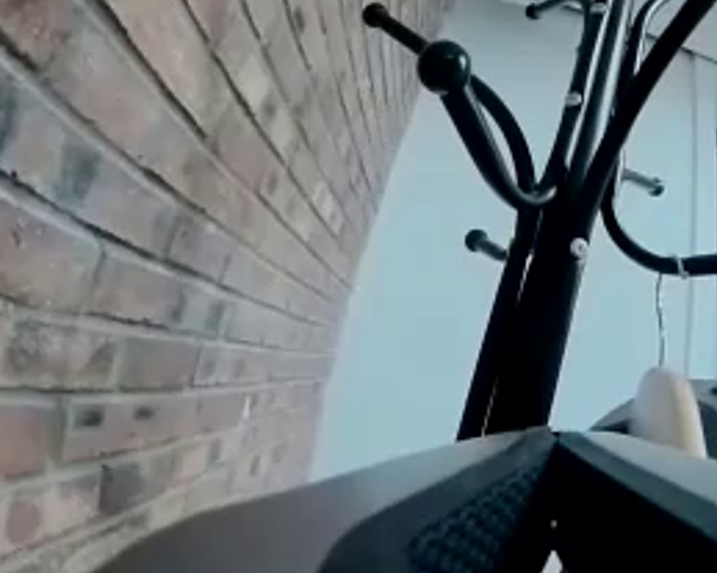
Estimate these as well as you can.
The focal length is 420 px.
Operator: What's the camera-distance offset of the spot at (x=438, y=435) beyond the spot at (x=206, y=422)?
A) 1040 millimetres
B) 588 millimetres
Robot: B) 588 millimetres
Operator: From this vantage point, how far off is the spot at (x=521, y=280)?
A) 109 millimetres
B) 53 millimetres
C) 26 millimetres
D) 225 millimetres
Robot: D) 225 millimetres
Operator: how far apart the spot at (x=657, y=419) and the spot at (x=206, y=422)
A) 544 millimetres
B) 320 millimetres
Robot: A) 544 millimetres
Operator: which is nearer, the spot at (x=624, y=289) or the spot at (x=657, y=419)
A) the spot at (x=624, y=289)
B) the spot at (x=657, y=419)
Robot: B) the spot at (x=657, y=419)
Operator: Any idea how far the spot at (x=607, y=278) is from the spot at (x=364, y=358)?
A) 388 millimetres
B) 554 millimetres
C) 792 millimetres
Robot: C) 792 millimetres
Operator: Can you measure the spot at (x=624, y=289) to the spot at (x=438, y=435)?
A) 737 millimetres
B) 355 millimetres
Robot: A) 737 millimetres
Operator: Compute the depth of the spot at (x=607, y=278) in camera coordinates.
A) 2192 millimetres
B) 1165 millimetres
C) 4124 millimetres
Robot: B) 1165 millimetres
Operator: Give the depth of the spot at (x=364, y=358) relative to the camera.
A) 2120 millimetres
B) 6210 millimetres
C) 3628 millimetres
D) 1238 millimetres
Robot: D) 1238 millimetres
